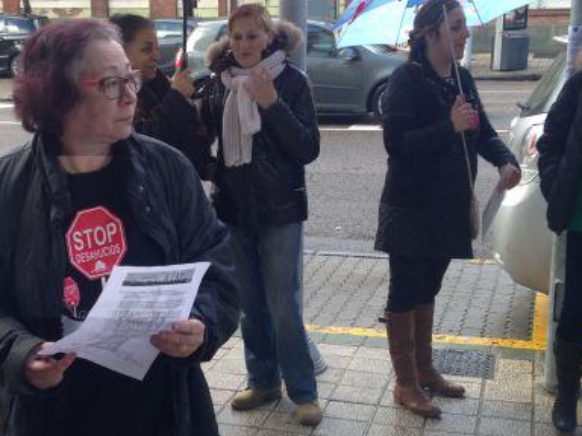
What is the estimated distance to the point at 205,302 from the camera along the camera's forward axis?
238 centimetres

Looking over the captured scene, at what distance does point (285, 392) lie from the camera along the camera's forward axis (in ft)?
16.4

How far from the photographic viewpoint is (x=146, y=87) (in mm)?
4360

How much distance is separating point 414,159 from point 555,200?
614 mm

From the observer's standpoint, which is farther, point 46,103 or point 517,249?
point 517,249

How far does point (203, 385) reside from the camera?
2.48 meters

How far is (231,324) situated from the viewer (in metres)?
2.44

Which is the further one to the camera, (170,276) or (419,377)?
(419,377)

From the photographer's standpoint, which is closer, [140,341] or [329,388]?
[140,341]

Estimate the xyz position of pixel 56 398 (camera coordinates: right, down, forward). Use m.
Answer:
(-0.54, 0.42, 2.29)

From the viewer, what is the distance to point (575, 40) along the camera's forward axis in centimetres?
523

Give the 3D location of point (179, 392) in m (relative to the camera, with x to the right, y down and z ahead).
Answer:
(-0.27, 0.42, 2.40)

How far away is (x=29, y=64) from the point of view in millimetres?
2307

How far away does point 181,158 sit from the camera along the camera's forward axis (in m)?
2.51

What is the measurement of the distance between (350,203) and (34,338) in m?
8.06

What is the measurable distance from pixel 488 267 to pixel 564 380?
3300 millimetres

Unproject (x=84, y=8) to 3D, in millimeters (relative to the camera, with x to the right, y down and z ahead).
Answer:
(-6259, -6357, 30514)

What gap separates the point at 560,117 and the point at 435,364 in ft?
5.21

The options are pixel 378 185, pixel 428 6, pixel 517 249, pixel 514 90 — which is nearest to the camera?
pixel 428 6

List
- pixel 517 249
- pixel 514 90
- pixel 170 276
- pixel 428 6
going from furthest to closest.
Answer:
1. pixel 514 90
2. pixel 517 249
3. pixel 428 6
4. pixel 170 276

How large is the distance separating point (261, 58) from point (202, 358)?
227 centimetres

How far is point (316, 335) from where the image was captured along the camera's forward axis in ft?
19.6

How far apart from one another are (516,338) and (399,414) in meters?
1.53
